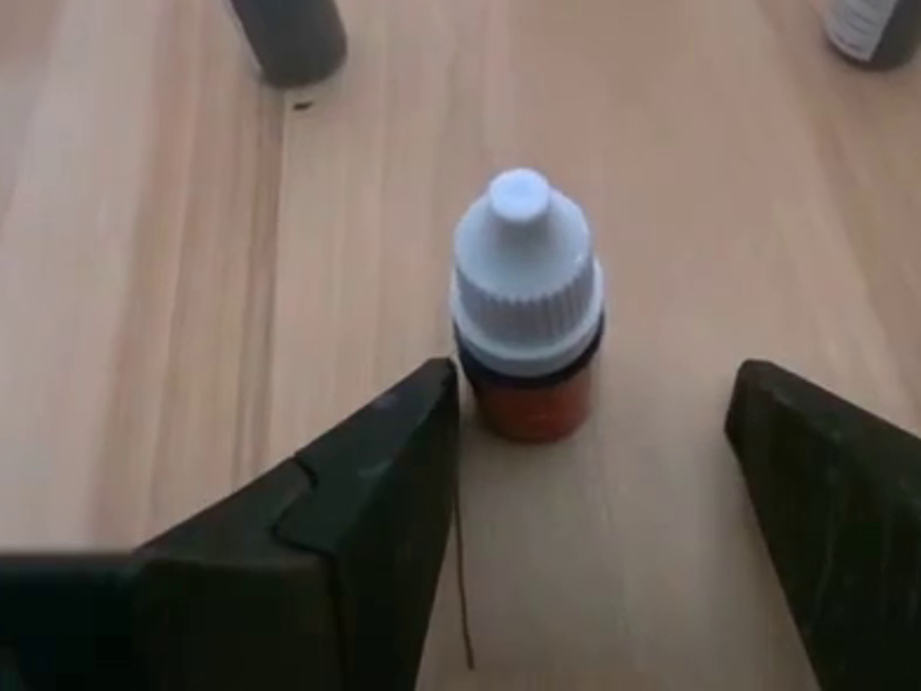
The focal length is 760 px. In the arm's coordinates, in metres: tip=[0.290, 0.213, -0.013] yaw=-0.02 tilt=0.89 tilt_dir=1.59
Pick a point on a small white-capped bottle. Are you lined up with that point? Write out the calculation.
Small white-capped bottle: at (526, 319)
Going straight down, the gripper lands at: (614, 396)
Error right in the picture ~ -0.011 m
Error up in the picture ~ -0.004 m
Picture right, in the arm's axes = (cos(yaw), sin(yaw)) = (cos(-0.02), sin(-0.02)) = (1.000, -0.020)
Picture up, in the arm's axes = (-sin(yaw), cos(yaw)) = (0.020, 1.000)
Move = error right * picture right + error up * picture up = -0.011 * (1.000, -0.020) + (-0.004) * (0.020, 1.000) = (-0.011, -0.004) m
New position = tip + move = (0.290, 0.213) + (-0.011, -0.004) = (0.279, 0.209) m
Length of the move = sqrt((-0.011)**2 + (-0.004)**2) = 0.012 m
Lined up (within 0.02 m)? 0.012 < 0.02, so yes
